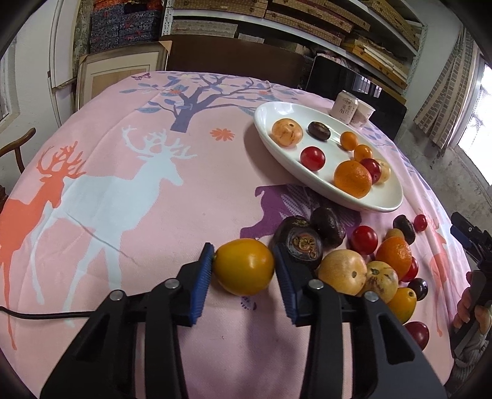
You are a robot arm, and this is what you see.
The camera sees the yellow-orange fruit at a depth of 100 mm.
The yellow-orange fruit is roughly 37 mm across.
